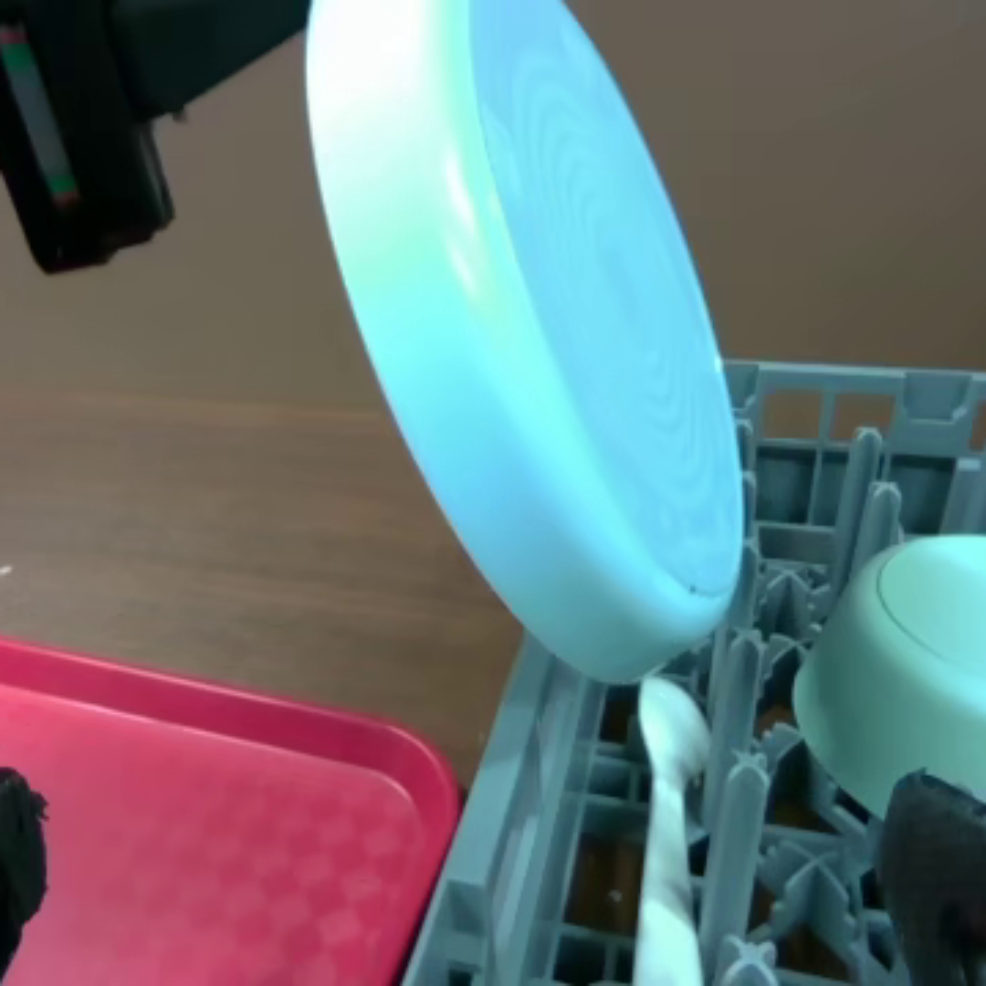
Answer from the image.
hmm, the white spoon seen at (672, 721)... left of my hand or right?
Right
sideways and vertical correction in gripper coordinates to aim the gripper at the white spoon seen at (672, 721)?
0.073 m to the right; 0.131 m down
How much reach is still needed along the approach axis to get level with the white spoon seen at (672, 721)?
0.176 m
